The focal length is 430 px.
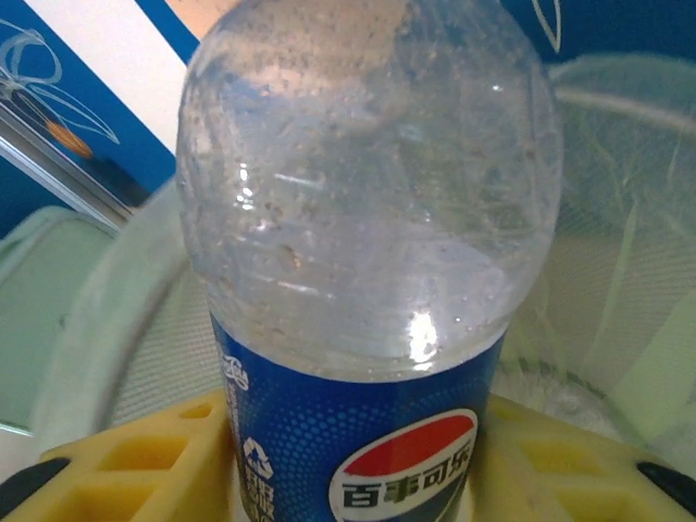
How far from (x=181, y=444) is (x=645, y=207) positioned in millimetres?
185

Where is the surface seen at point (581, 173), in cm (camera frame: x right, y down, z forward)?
(10.2, -3.8, 18.5)

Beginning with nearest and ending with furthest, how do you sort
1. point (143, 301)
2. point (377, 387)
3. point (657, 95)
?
point (377, 387) → point (657, 95) → point (143, 301)

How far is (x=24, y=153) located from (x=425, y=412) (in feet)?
2.24

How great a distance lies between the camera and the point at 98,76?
38.6 cm

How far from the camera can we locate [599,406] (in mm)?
343

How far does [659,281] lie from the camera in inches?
7.38

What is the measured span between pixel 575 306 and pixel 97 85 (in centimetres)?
44.6

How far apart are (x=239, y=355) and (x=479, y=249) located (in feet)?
0.14

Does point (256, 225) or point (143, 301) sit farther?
point (143, 301)

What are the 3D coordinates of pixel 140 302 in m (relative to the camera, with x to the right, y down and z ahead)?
(-0.101, 0.021, 0.210)

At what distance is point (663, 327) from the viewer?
7.97 inches

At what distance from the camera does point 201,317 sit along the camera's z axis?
23.0cm

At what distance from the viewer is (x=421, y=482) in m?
0.07

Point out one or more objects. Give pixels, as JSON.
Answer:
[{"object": "clear plastic bottle", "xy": [364, 216]}]

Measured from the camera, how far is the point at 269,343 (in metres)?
0.06

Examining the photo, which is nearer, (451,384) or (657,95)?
(451,384)

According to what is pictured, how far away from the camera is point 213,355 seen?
23.4 cm
